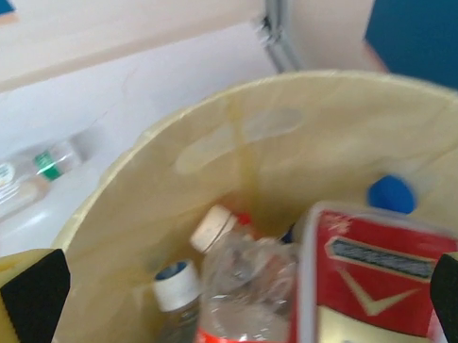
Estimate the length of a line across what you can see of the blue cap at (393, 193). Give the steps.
Actual size ≈ 3.0 cm
Edges: (369, 188), (414, 198)
Apparent size = √((414 - 369)² + (198 - 188)²) = 46 px
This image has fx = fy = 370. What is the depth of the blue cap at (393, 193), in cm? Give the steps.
Distance = focal length · actual size / apparent size = 370 · 3.0 / 46 = 24.1 cm
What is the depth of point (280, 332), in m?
0.174
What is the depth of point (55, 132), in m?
0.564
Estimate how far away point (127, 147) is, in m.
0.542
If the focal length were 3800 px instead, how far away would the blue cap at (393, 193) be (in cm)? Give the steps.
Distance = focal length · actual size / apparent size = 3800 · 3.0 / 46 = 247.8 cm
